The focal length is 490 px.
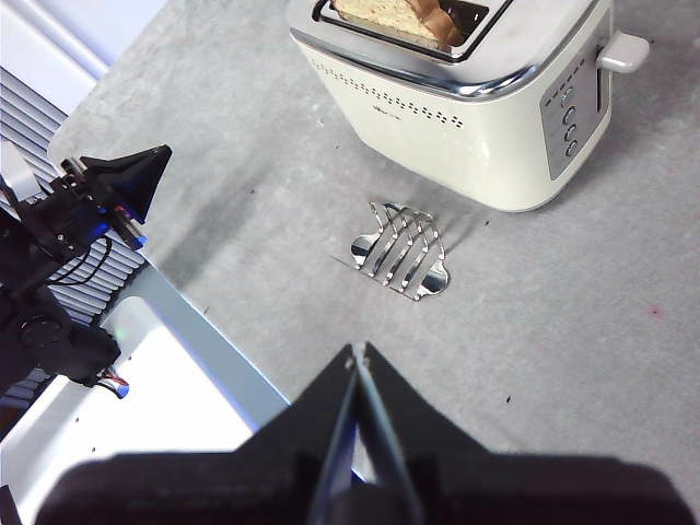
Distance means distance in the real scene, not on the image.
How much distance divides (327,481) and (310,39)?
1.280 ft

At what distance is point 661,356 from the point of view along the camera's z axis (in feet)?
1.21

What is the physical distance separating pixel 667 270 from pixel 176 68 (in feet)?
2.36

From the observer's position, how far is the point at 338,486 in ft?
0.31

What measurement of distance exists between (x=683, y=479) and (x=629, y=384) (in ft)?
0.23

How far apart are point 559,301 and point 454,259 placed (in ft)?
0.33

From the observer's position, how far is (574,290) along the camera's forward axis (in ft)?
1.35

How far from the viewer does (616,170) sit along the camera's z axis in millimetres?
436

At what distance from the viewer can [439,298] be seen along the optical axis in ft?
1.50

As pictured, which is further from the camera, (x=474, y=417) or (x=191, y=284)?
(x=191, y=284)

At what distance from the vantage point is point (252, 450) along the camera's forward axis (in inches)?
3.03

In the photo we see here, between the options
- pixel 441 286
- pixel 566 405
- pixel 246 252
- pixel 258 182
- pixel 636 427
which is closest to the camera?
pixel 636 427

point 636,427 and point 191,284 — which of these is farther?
point 191,284

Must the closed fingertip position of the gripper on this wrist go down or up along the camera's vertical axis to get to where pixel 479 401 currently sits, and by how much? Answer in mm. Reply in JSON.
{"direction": "down", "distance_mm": 87}

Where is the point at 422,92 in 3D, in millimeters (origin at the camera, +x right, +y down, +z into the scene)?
(44, -116, 341)

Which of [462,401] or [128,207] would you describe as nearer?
[462,401]

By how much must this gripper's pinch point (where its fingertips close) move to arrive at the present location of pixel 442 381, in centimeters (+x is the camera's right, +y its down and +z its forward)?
(7.1, 7.4, 30.3)

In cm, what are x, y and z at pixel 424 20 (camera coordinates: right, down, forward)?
(4.5, -16.3, 33.5)

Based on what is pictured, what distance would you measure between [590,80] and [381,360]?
1.064ft

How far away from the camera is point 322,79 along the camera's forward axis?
0.45 metres

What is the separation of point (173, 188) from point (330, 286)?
297mm

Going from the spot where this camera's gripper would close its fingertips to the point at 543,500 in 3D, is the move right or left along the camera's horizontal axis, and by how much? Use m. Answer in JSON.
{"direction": "right", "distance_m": 0.019}

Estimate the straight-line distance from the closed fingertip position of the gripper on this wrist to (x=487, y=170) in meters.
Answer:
0.30

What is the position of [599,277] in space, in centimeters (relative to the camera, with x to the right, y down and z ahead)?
(19.8, 1.4, 40.8)

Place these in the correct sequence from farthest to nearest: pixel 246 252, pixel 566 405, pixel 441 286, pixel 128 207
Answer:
pixel 246 252 → pixel 128 207 → pixel 441 286 → pixel 566 405

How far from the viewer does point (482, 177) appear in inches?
15.81

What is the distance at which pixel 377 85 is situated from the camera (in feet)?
1.23
